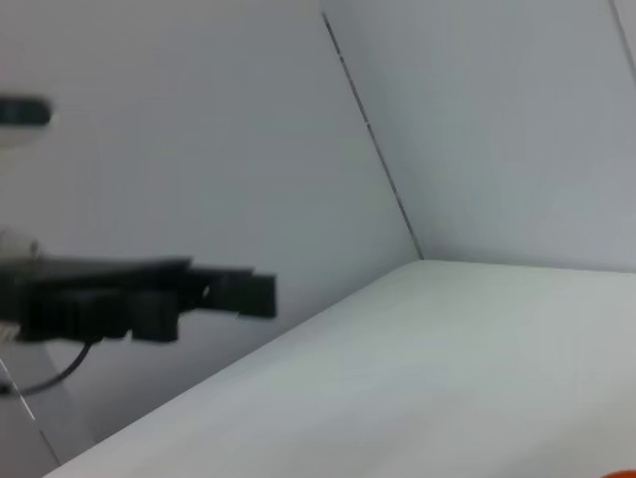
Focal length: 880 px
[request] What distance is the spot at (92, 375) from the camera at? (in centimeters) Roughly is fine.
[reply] roughly 93 centimeters
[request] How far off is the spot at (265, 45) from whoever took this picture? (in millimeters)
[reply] roughly 981 millimeters
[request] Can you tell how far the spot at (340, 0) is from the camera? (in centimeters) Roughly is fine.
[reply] roughly 96 centimeters
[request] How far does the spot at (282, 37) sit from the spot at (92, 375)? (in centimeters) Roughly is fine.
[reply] roughly 42 centimeters
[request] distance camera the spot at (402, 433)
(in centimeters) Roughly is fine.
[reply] roughly 60 centimeters
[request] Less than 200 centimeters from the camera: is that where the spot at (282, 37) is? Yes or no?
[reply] yes
